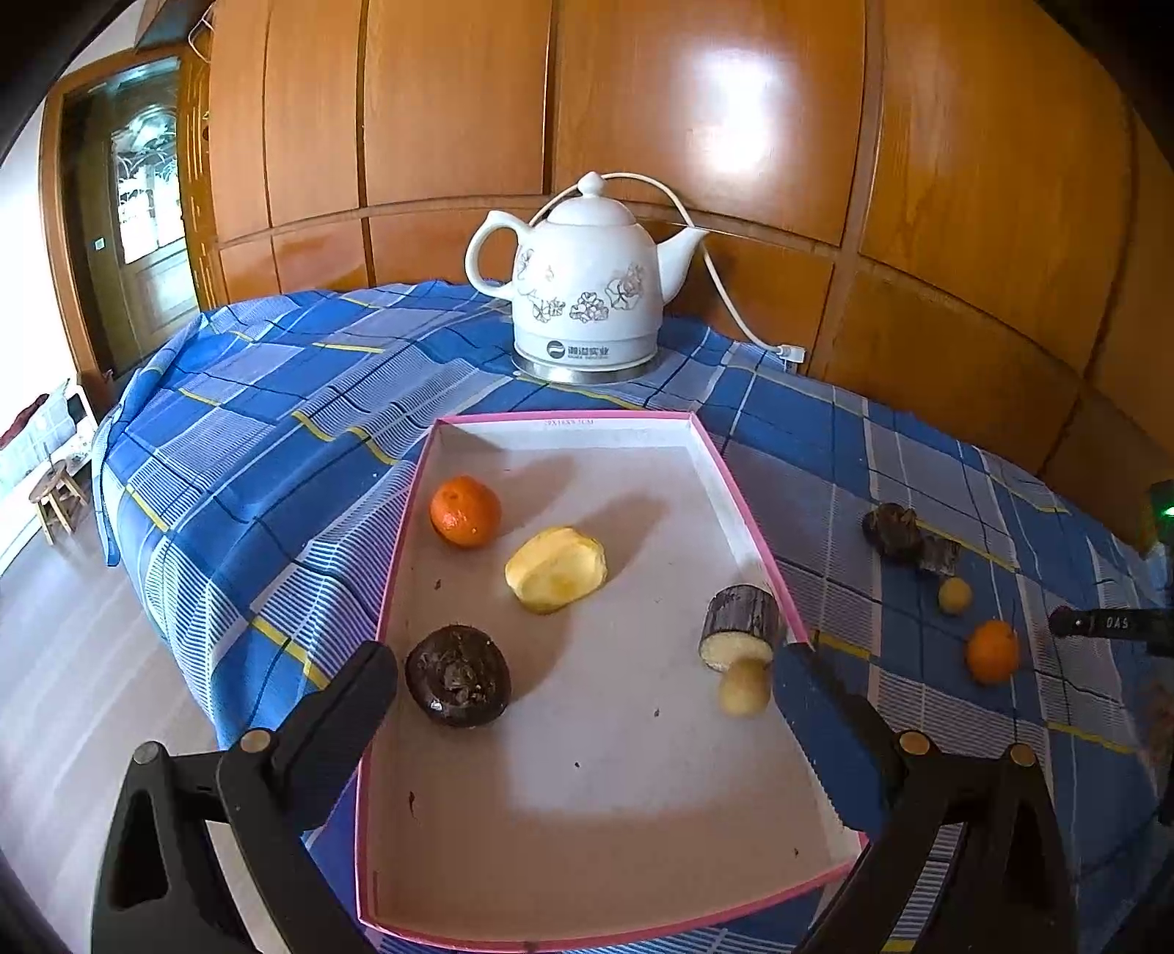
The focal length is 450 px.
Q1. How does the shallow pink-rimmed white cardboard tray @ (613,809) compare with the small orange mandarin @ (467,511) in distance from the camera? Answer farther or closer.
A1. closer

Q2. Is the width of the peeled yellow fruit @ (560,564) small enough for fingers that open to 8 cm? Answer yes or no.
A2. yes

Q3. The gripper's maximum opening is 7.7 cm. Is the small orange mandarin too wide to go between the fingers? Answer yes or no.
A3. no

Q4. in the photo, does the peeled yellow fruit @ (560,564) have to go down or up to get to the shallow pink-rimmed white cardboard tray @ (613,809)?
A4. down

